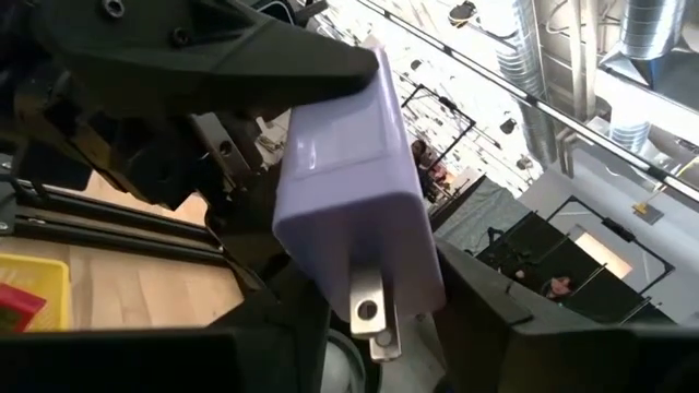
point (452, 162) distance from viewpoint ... 159.7 in
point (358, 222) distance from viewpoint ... 2.8 in
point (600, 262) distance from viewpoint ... 114.8 in
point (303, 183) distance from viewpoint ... 2.9 in
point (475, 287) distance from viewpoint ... 2.8 in
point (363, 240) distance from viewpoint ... 2.9 in
